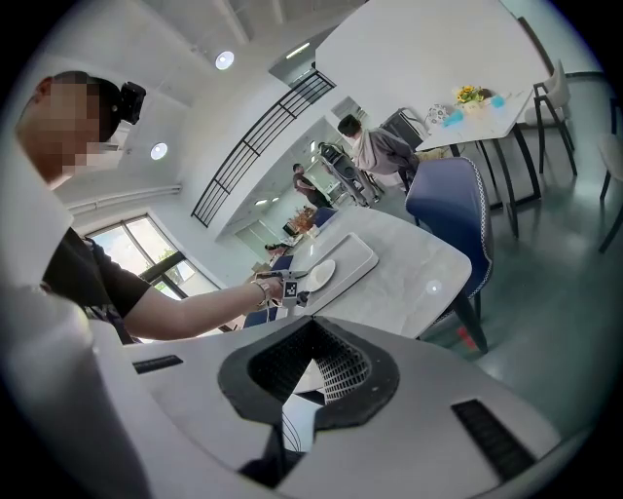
Given the point at (214, 149) and the point at (394, 174), the farther one from the lens is the point at (214, 149).
Out of the point at (244, 247) and the point at (358, 247), the one further from the camera is the point at (244, 247).
The nearer to the camera, of the point at (190, 283) and the point at (196, 188), is the point at (190, 283).
The camera sees the point at (200, 176) at a depth of 3.68 m.
The 3D distance between the point at (214, 149) and the point at (244, 247) comes to 3.39 m.
